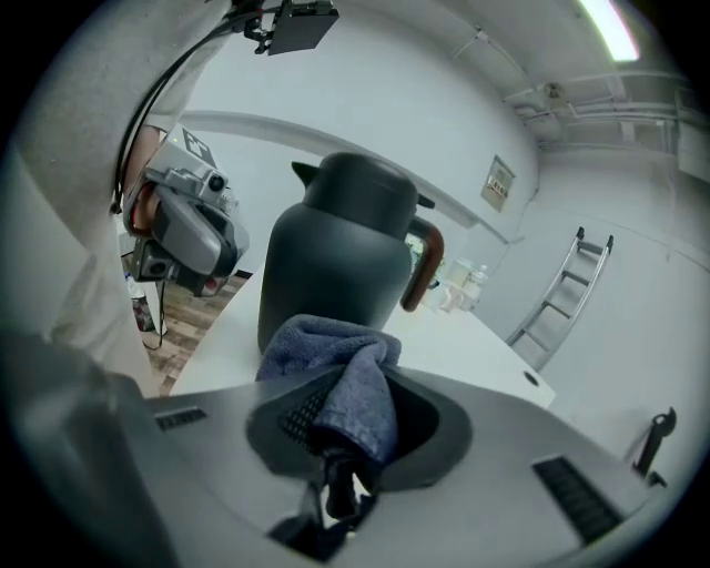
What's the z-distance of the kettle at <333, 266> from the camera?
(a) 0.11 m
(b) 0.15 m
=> (a)
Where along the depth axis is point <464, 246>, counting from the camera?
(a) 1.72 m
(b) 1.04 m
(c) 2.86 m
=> (a)
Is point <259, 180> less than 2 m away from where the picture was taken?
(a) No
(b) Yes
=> (b)
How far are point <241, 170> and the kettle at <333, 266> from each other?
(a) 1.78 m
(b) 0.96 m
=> (a)
